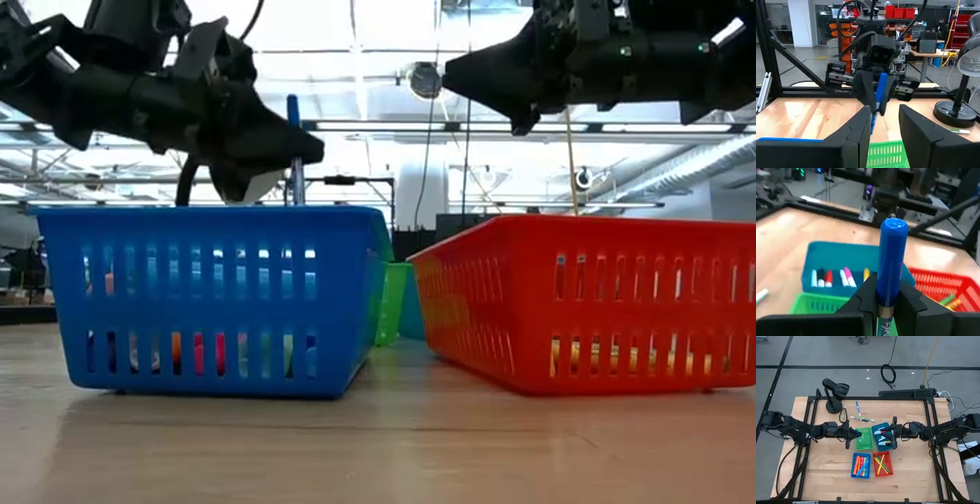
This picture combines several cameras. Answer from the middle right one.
distance from camera to the blue-capped marker at pixel (893, 257) (centimeters)? Format: JSON Answer: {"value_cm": 6.7}
distance from camera to point (845, 275) (centimeters)? Format: JSON Answer: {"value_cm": 31.7}
distance from camera to point (879, 231) (centimeters)? Format: JSON Answer: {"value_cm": 56.8}
distance from camera to point (790, 192) (centimeters)? Format: JSON Answer: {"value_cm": 219.3}
